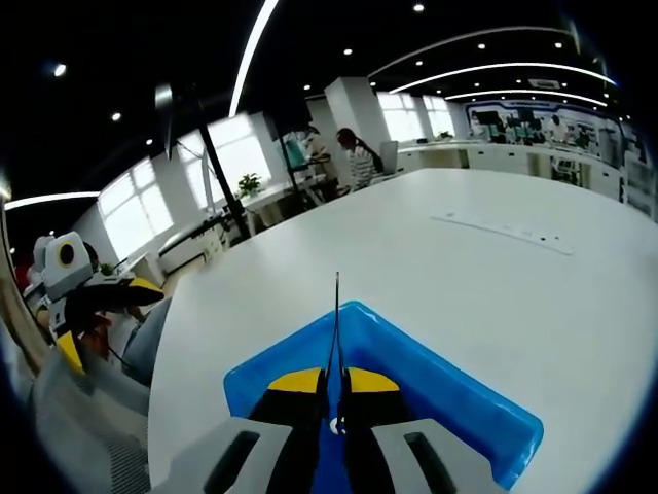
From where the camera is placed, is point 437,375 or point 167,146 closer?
point 437,375

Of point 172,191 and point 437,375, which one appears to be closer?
point 437,375

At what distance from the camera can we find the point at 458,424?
0.09m

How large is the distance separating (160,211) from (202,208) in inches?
34.89

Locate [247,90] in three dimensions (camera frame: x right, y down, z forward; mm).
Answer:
(-1477, -3048, 2675)

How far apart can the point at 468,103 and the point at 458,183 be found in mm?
7199

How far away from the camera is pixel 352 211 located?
23.01 inches

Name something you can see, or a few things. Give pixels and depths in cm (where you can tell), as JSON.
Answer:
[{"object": "tweezers", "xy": [335, 308]}, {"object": "container", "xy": [453, 397], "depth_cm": 9.2}]

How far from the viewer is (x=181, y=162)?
3.06 m

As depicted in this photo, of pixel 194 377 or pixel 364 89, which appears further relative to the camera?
pixel 364 89

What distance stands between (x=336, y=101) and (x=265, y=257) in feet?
13.54

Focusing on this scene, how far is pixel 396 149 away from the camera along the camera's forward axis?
1.85 m

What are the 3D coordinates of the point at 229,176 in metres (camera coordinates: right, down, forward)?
(-1.965, -1.686, 3.618)

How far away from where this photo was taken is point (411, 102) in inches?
177.14

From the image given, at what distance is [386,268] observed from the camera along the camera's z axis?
29.7 centimetres

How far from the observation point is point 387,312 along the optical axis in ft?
0.73

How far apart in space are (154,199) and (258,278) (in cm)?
433.4

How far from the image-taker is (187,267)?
10.988 ft
